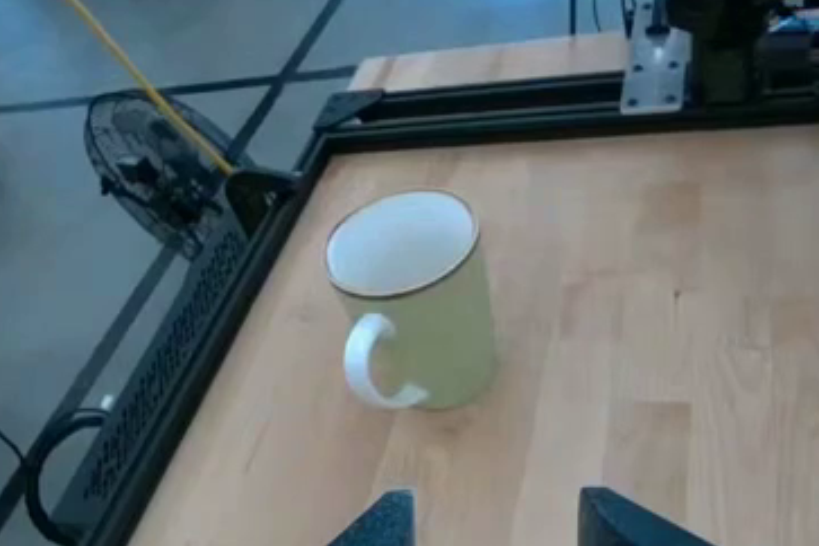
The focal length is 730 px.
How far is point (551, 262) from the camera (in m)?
0.553
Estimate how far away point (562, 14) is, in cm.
256.2
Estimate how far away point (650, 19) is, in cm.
68.4
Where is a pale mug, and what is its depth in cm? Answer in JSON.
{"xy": [418, 287], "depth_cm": 39.7}
